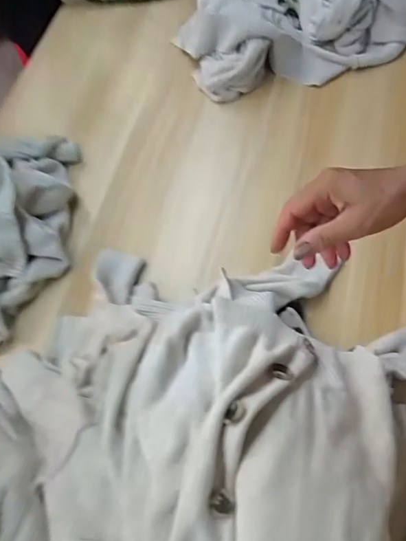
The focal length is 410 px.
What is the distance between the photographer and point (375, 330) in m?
0.636

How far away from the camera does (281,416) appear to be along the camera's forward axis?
1.357 feet

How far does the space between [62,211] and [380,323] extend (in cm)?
60.6

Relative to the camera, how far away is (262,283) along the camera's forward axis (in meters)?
0.655

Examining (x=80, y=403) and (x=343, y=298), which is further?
(x=343, y=298)

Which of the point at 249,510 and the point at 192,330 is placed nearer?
the point at 249,510

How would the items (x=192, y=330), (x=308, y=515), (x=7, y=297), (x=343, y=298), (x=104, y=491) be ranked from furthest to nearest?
(x=7, y=297)
(x=343, y=298)
(x=192, y=330)
(x=104, y=491)
(x=308, y=515)

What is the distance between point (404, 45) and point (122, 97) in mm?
739

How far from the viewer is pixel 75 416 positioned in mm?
504

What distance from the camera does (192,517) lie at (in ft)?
1.190

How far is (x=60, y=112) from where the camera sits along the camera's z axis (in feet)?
4.292

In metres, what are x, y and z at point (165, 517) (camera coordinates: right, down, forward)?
(-0.035, 0.242, 0.370)

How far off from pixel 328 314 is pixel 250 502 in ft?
1.197

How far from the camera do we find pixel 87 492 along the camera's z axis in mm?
435

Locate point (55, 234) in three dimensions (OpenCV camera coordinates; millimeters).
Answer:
(-247, -50, 771)

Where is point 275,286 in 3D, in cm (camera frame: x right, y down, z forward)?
(12.2, 3.4, 65.0)

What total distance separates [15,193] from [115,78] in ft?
1.996

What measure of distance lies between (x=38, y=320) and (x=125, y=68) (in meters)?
0.754

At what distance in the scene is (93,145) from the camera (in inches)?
53.90

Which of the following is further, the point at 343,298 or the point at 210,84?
the point at 210,84

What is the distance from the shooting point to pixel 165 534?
362 millimetres

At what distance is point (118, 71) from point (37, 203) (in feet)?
1.887

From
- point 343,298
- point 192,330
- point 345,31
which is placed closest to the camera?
point 192,330
